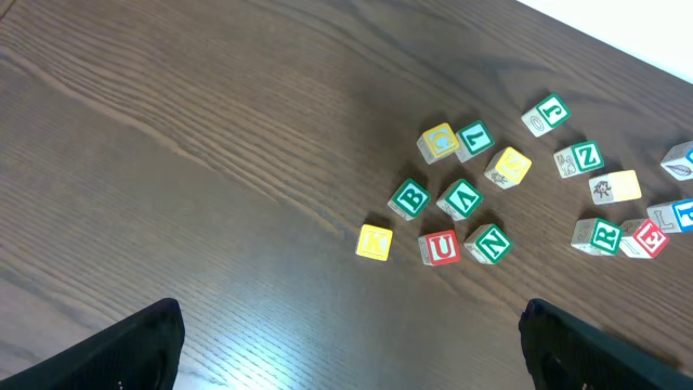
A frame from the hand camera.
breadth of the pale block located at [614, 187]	2.8 centimeters
